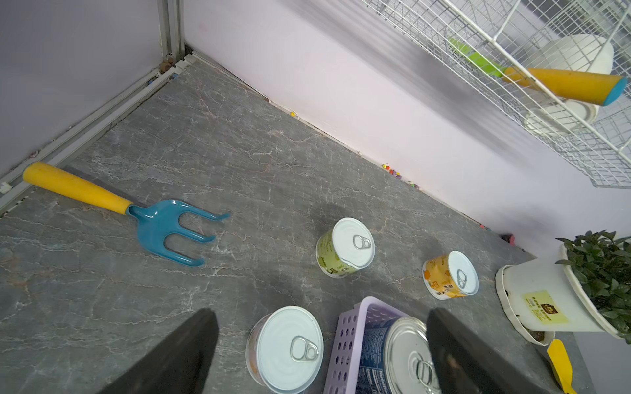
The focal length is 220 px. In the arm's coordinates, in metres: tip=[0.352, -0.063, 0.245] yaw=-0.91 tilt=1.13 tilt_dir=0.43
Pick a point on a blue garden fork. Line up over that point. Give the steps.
Blue garden fork: at (158, 218)
Where the gripper would land: (233, 344)
Error right in the image: about -0.124 m
Error up in the image: about 0.128 m
Image right, in the arm's axes = (cos(yaw), sin(yaw)) = (cos(-0.91), sin(-0.91)) = (0.614, -0.790)
Image up, in the arm's axes = (-sin(yaw), cos(yaw)) = (0.790, 0.614)
Move = error right * image right + error up * image up = -0.124 * (0.614, -0.790) + 0.128 * (0.790, 0.614) = (0.025, 0.177) m
New position = tip + move = (0.352, -0.063) + (0.025, 0.177) = (0.377, 0.114) m
Length of the move = sqrt(0.025^2 + 0.177^2) = 0.179 m
Lined up to begin with (within 0.02 m)? 0.179 >= 0.02, so no
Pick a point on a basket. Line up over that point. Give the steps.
Basket: at (371, 311)
Where the gripper would land: (233, 344)
Error right in the image: about 0.159 m
Error up in the image: about 0.036 m
Image right, in the arm's axes = (cos(yaw), sin(yaw)) = (cos(-0.91), sin(-0.91)) = (0.614, -0.790)
Image up, in the arm's axes = (-sin(yaw), cos(yaw)) = (0.790, 0.614)
Move = error right * image right + error up * image up = 0.159 * (0.614, -0.790) + 0.036 * (0.790, 0.614) = (0.126, -0.104) m
New position = tip + move = (0.352, -0.063) + (0.126, -0.104) = (0.478, -0.167) m
Length of the move = sqrt(0.126^2 + (-0.104)^2) = 0.163 m
Lined up to begin with (within 0.02 m)? 0.163 >= 0.02, so no
